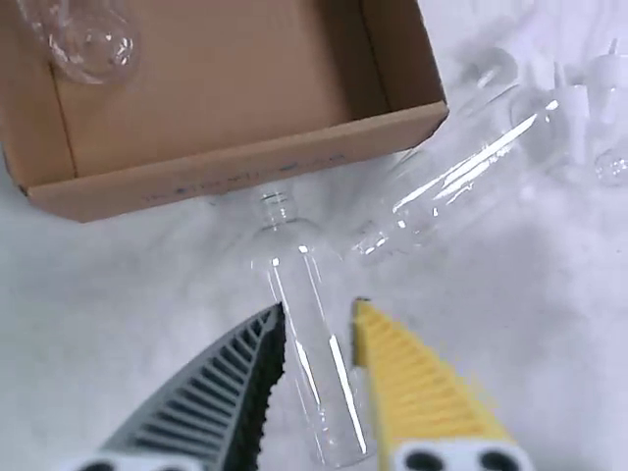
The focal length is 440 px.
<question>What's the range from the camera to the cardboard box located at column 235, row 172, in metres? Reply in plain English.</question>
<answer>The cardboard box located at column 235, row 172 has a depth from the camera of 0.173 metres.</answer>
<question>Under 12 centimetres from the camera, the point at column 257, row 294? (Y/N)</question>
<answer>N</answer>
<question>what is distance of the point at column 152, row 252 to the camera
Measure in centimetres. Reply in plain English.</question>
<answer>Looking through the camera, the point at column 152, row 252 is about 20.0 centimetres away.</answer>
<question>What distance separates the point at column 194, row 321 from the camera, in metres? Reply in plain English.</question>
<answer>In camera coordinates, the point at column 194, row 321 has a depth of 0.199 metres.</answer>
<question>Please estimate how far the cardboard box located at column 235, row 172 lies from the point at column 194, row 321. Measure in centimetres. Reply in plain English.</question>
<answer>A string stretched from the cardboard box located at column 235, row 172 to the point at column 194, row 321 would measure 7.2 centimetres.</answer>
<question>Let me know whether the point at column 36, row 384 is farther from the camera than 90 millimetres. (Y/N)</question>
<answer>Y</answer>
